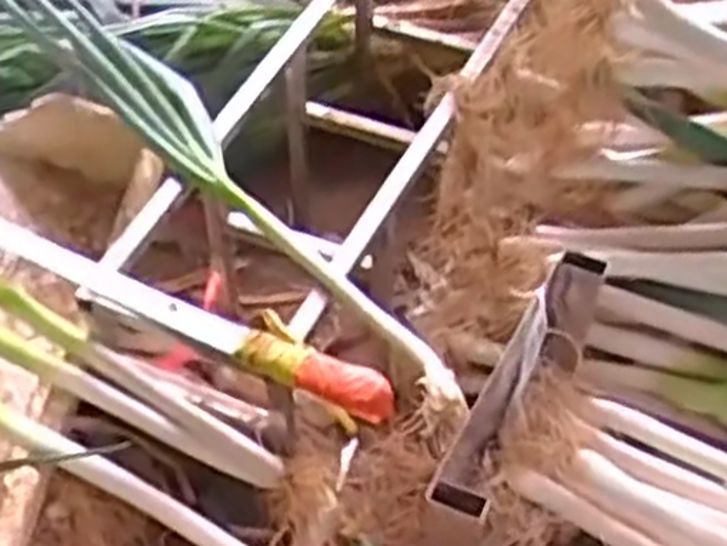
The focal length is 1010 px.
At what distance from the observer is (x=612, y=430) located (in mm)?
833

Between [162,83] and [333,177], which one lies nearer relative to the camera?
[162,83]

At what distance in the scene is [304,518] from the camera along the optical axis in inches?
33.93

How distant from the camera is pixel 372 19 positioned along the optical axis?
116.1 centimetres

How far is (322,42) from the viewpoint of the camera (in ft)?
3.98

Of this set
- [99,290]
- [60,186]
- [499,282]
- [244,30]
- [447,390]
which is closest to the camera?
[447,390]

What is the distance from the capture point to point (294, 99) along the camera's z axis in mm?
1083

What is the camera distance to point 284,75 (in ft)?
3.42

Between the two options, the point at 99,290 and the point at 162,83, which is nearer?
the point at 99,290

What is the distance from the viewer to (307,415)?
106.6 cm

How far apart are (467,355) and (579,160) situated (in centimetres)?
22.6

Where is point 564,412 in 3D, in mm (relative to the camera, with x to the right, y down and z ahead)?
(168, 116, 846)

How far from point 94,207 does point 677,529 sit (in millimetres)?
639

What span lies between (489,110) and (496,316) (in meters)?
0.20

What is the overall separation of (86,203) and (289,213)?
0.787 feet

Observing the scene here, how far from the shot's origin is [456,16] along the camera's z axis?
3.926 ft

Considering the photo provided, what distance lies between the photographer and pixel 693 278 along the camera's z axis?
0.91 metres

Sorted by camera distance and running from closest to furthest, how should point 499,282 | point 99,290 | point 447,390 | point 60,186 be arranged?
point 447,390, point 99,290, point 499,282, point 60,186

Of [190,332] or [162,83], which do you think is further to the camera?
[162,83]

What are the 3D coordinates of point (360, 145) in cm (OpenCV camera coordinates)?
(-0.3, -14.8, 117.5)

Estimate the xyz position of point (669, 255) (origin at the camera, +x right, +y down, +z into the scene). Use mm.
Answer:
(280, -16, 929)

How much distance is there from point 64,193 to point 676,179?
0.61m

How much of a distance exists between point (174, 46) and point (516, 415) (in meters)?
0.59
